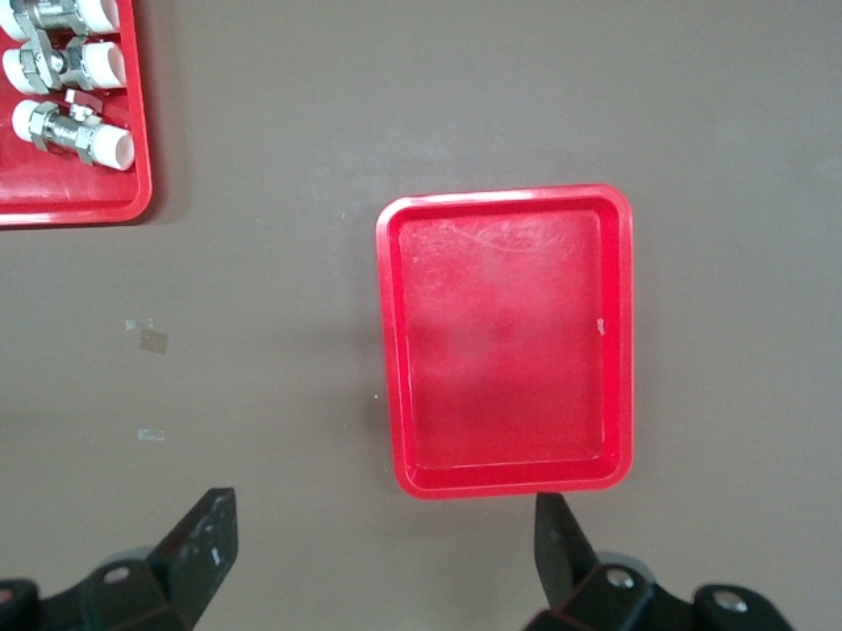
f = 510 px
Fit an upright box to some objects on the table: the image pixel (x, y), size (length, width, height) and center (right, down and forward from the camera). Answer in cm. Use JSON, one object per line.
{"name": "red plastic tray", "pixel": [508, 325], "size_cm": [32.8, 26.3, 2.9], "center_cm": [9.3, 3.3, 55.5]}

